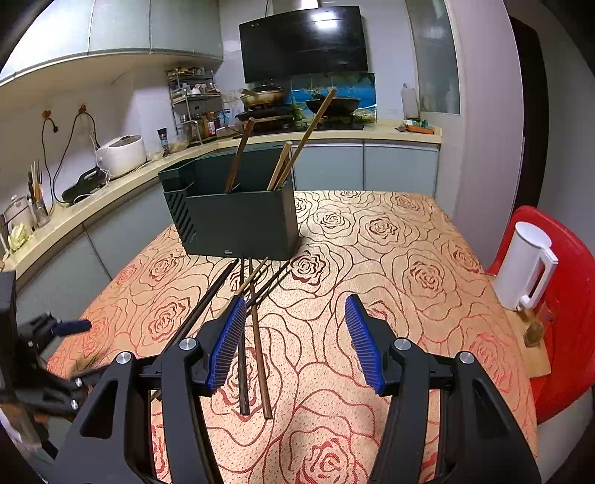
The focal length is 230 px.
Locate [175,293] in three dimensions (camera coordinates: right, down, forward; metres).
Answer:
(-0.181, 0.074, 0.308)

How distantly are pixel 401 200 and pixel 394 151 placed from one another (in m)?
0.610

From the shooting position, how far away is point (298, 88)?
1.353 metres

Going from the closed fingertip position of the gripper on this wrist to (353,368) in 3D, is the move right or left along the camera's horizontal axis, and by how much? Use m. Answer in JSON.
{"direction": "right", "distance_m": 0.054}

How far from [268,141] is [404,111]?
0.928 meters

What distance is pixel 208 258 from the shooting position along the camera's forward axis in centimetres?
37.8

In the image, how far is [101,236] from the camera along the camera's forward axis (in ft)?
1.898

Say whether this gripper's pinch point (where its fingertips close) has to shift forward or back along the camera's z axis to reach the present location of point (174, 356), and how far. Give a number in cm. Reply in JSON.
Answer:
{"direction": "back", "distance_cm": 6.2}

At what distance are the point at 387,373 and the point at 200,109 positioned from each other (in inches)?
68.92

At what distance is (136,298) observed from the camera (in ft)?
0.991

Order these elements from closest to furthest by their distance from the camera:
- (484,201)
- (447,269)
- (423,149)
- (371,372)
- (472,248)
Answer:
(371,372) → (447,269) → (484,201) → (472,248) → (423,149)

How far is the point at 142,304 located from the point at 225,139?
1220mm

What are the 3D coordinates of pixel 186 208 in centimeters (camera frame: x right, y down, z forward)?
(-17.6, -5.7, 33.7)

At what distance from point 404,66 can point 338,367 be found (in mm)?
1706

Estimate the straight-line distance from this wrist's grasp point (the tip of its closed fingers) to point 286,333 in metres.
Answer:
0.125

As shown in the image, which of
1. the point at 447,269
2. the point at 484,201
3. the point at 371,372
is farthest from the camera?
the point at 484,201

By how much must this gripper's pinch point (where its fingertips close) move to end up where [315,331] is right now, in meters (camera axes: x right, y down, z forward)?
(0.021, 0.058, 0.106)

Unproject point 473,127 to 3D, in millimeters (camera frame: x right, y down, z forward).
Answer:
(646, -423, 557)

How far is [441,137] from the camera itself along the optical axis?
827mm

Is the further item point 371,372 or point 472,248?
point 472,248

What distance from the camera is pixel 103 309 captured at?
0.915 ft

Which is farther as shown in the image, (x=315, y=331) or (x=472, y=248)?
(x=472, y=248)

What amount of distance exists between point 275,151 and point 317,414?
1.025 feet

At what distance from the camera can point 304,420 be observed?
0.503 ft

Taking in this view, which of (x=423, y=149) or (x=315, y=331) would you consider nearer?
(x=315, y=331)

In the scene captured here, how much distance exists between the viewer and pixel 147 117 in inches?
39.72

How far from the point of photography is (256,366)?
0.672 ft
